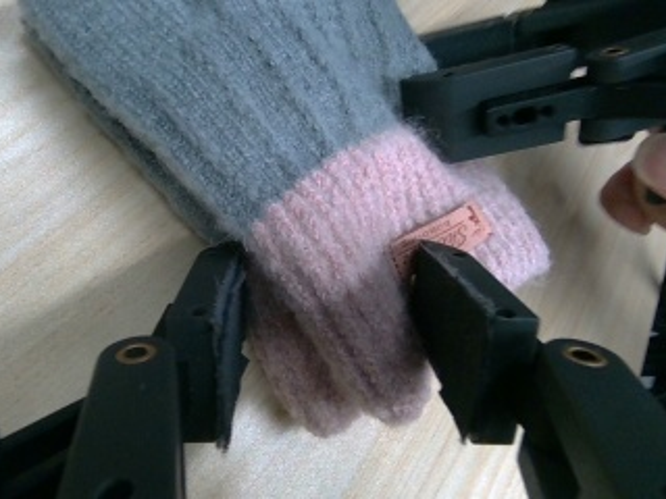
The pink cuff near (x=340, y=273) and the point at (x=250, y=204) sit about 2.2 centimetres from each other.
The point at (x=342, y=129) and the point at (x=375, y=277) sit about 3.2 centimetres from each other.
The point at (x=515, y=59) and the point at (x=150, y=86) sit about 7.8 centimetres from each other.
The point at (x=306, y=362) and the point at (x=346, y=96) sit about 5.7 centimetres from each other.
